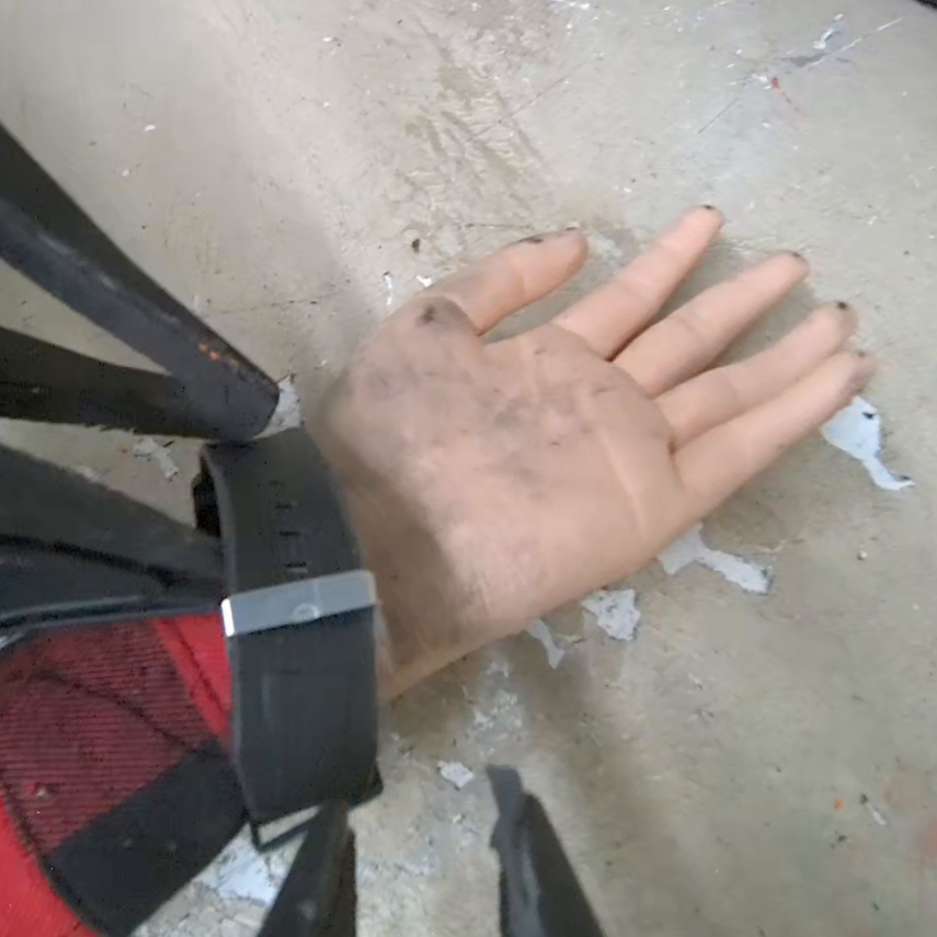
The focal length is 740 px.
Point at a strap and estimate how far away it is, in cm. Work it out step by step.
Position in the image: (300, 610)
Endpoints: (227, 634), (375, 612)
Apparent span = √((375 - 227)² + (634 - 612)²) = 150 px
Physical span ≈ 2.2 cm
Depth = focal length · physical span / apparent span = 740 · 2.2 / 150 = 10.9 cm
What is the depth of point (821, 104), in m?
0.291
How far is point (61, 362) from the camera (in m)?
0.145
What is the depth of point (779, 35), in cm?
30.6
